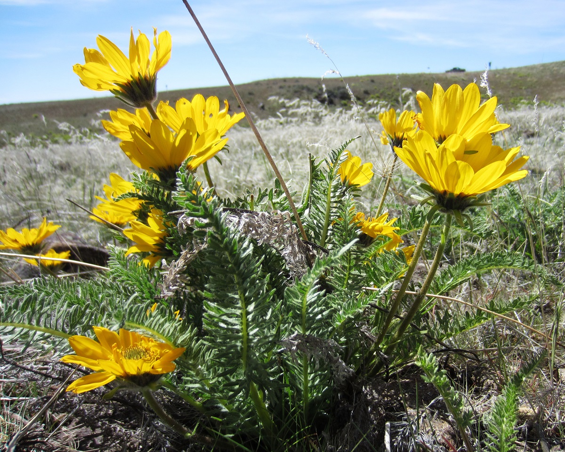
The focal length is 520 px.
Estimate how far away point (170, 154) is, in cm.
31.1
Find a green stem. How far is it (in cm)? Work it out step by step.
Position in the image: (419, 296)
Endpoints: (374, 375), (451, 215)
Apparent span = sqrt((451 - 374)^2 + (375 - 215)^2) = 178 px
True span: about 9.6 cm
Distance from the camera = focal length * true span / apparent span = 520 * 9.6 / 178 = 28.0 cm
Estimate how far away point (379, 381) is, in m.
0.319
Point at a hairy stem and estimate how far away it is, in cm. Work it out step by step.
Position in the image: (406, 279)
Endpoints: (375, 348), (434, 210)
Apparent span = sqrt((434 - 375)^2 + (348 - 210)^2) = 150 px
True span: about 8.0 cm
Distance from the camera = focal length * true span / apparent span = 520 * 8.0 / 150 = 27.7 cm
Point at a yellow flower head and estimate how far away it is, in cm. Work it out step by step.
Position in the image: (461, 166)
Endpoints: (399, 156), (526, 173)
Apparent span = sqrt((526 - 399)^2 + (173 - 156)^2) = 128 px
True span: about 6.3 cm
Distance from the camera = focal length * true span / apparent span = 520 * 6.3 / 128 = 25.6 cm
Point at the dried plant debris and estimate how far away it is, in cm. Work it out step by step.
Position in the image: (318, 353)
Endpoints: (287, 337), (354, 373)
Apparent span = sqrt((354 - 287)^2 + (373 - 337)^2) = 76 px
True span: about 3.8 cm
Distance from the camera = focal length * true span / apparent span = 520 * 3.8 / 76 = 26.0 cm
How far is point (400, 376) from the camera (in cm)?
33.6
